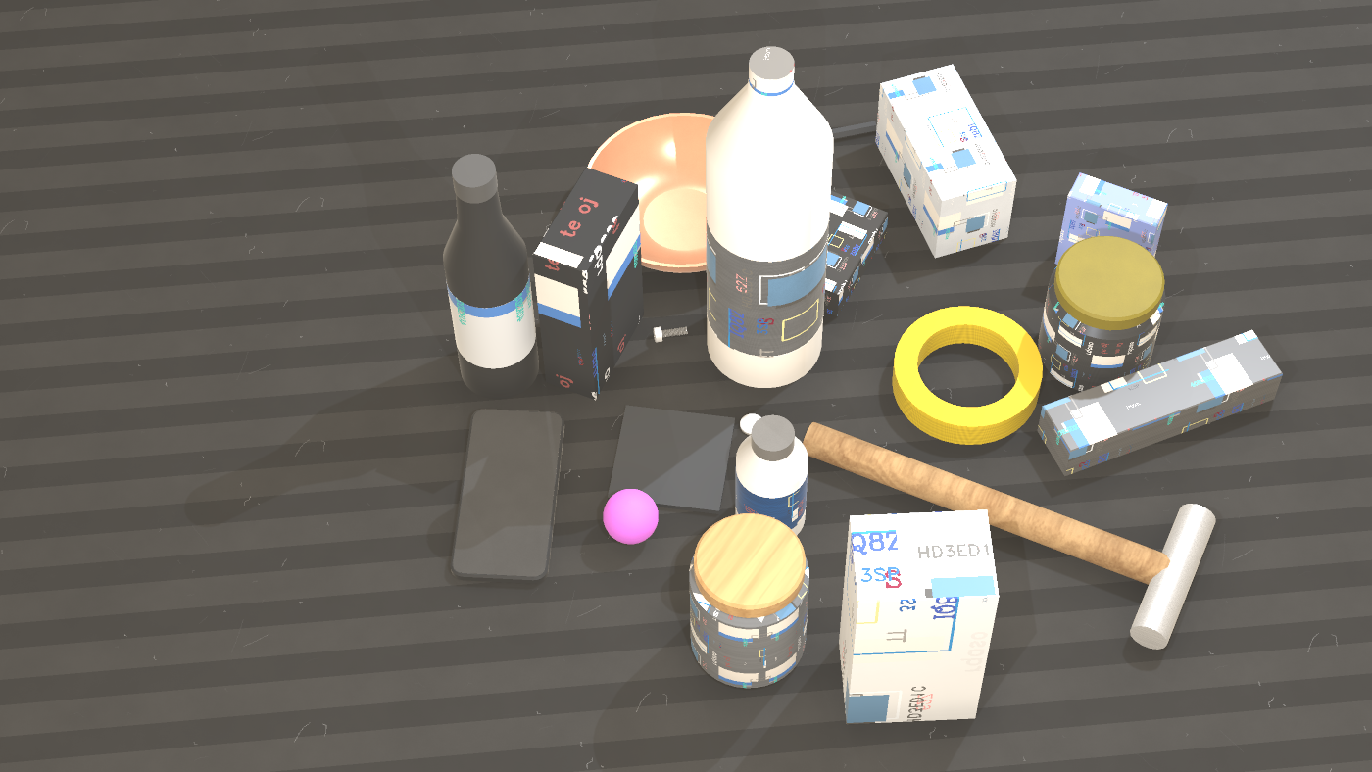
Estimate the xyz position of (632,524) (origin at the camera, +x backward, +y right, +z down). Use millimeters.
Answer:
(-1665, -38, 99)

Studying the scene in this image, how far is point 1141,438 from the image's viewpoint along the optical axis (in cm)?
172.3

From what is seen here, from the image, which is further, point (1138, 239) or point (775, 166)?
point (1138, 239)

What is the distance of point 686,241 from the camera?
184.8 centimetres

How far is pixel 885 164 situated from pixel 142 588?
67.5 centimetres

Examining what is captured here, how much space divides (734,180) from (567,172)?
0.34 metres

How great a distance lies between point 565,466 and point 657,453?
0.07 meters

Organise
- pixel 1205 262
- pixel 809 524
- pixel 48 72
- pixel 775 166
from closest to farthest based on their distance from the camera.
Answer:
1. pixel 775 166
2. pixel 809 524
3. pixel 1205 262
4. pixel 48 72

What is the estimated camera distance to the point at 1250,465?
5.665 feet

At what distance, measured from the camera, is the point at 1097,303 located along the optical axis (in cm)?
169.6

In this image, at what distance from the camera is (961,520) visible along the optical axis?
1504mm

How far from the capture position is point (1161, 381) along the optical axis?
172.9cm

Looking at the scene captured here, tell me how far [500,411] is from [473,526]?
0.10 meters

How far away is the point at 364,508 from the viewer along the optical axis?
1.71 meters

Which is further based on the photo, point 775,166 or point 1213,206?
point 1213,206

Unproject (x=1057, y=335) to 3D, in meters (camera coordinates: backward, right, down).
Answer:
(-1.730, 0.274, -0.037)

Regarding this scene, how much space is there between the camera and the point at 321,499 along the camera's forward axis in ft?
5.64
